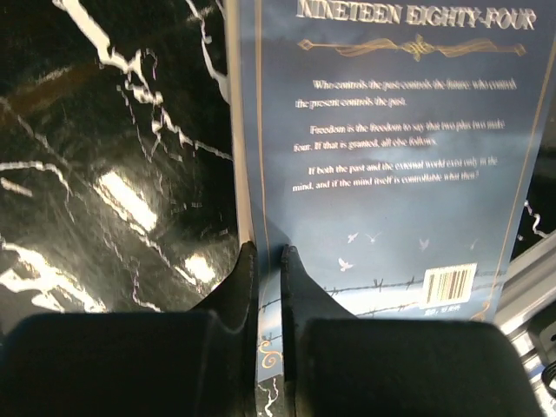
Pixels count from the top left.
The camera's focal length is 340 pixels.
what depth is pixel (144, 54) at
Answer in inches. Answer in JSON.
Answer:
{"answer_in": 5.1}
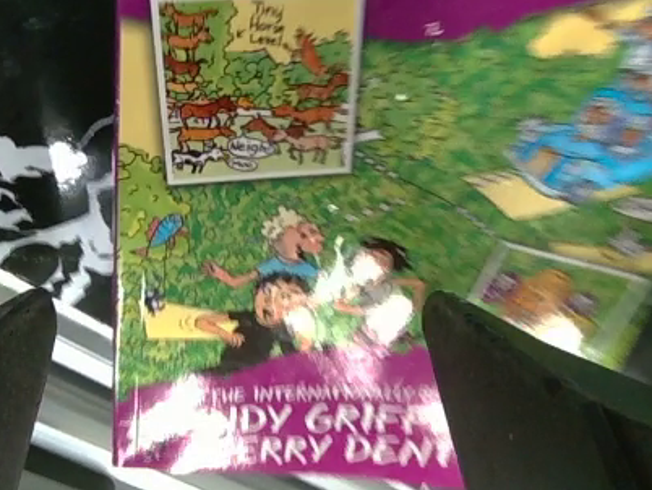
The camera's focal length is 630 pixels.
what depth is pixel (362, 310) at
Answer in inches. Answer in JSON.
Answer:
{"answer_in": 6.1}
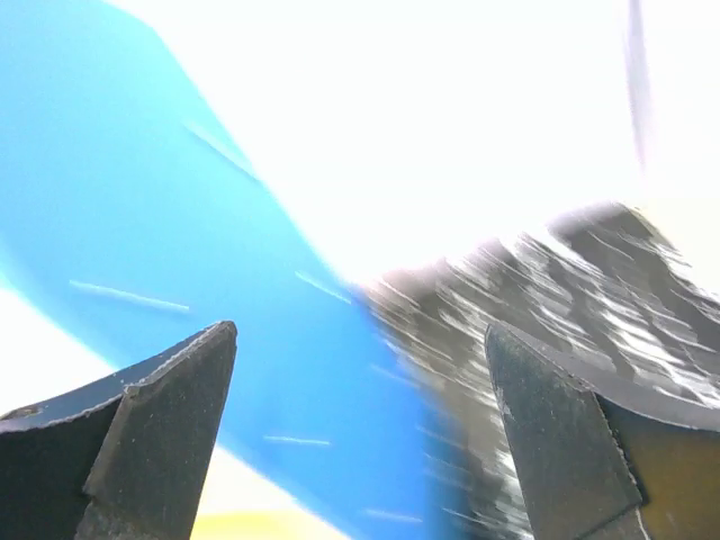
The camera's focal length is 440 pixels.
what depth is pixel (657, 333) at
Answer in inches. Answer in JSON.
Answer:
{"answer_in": 18.6}
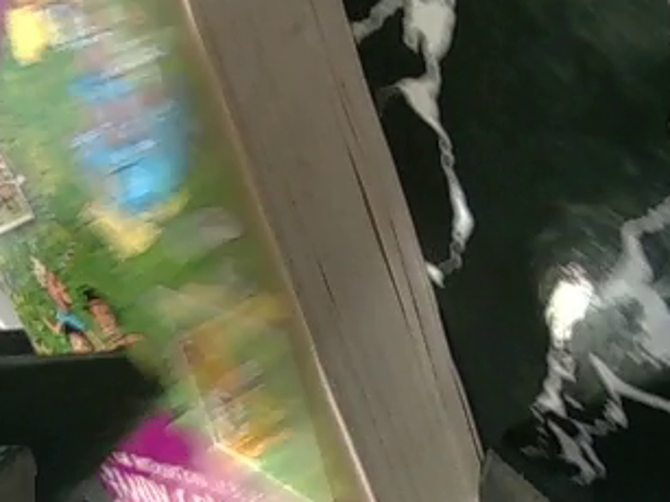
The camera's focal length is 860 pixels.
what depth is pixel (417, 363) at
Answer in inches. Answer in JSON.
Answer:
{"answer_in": 5.5}
